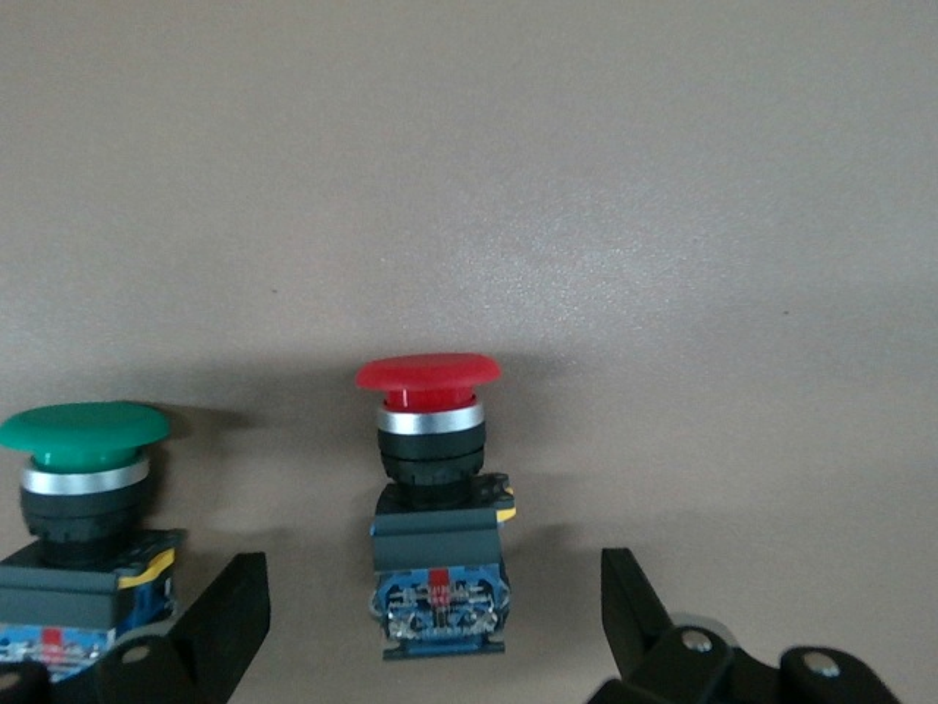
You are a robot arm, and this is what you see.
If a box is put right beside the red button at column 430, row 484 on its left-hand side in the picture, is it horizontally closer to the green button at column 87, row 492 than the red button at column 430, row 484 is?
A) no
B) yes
B
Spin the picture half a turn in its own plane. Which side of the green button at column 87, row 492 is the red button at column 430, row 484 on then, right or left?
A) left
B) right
A
